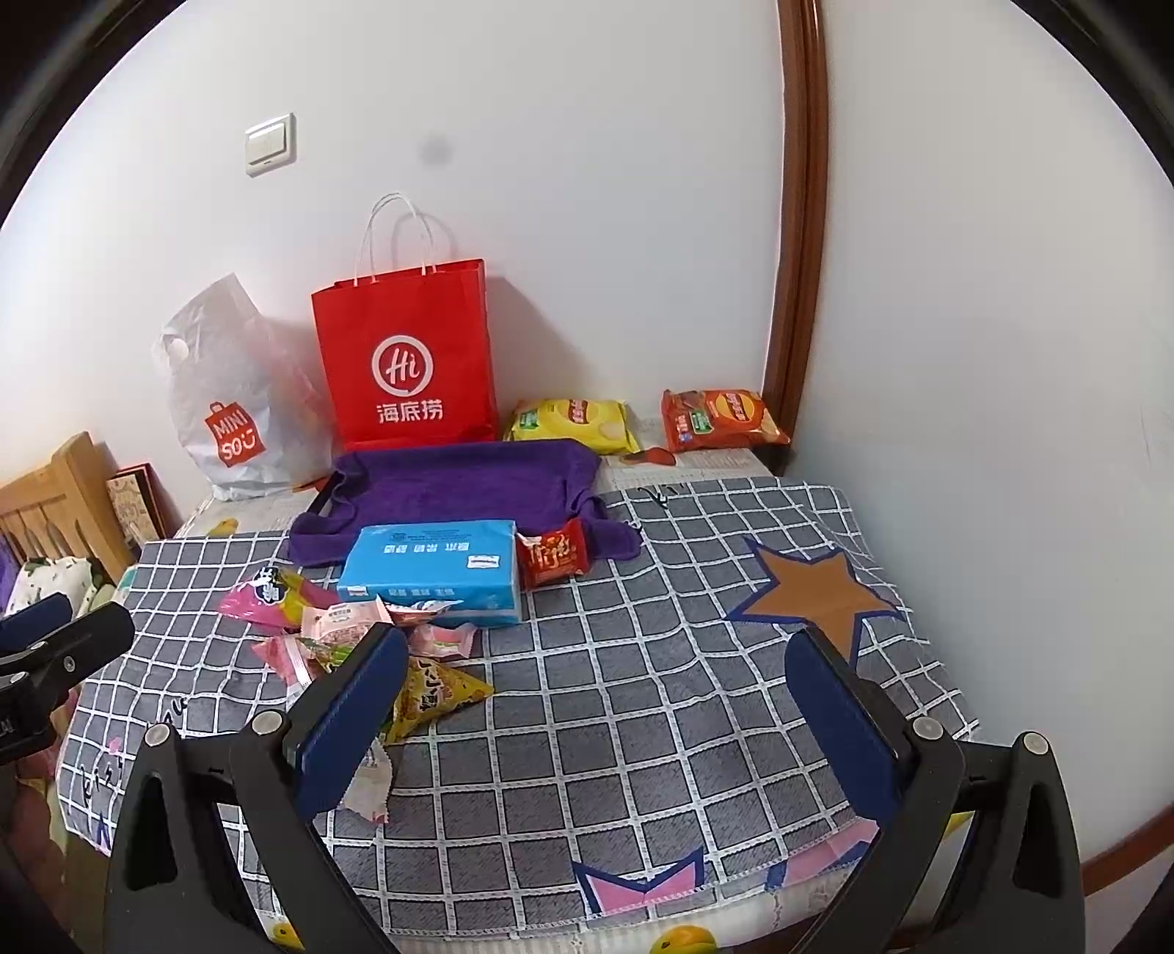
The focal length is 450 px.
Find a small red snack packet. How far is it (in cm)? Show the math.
Position in the image: (548, 558)
Opposite edges: (546, 533), (559, 579)
Size in the image = sqrt((559 - 546)^2 + (579 - 533)^2) = 48 px
Actual size ≈ 4.5 cm
Depth = focal length * actual size / size in the image = 450 * 4.5 / 48 = 42.2 cm
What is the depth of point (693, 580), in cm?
42.3
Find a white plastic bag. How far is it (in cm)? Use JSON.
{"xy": [250, 419], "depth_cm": 48.0}
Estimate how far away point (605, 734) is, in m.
0.29
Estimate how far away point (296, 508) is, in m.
0.52
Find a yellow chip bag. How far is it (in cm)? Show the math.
Position in the image: (596, 425)
Opposite edges: (513, 423), (628, 429)
Size in the image = sqrt((628 - 513)^2 + (429 - 423)^2) = 115 px
Actual size ≈ 16.6 cm
Depth = focal length * actual size / size in the image = 450 * 16.6 / 115 = 65.0 cm
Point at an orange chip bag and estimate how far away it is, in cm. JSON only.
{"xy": [698, 419], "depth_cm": 66.9}
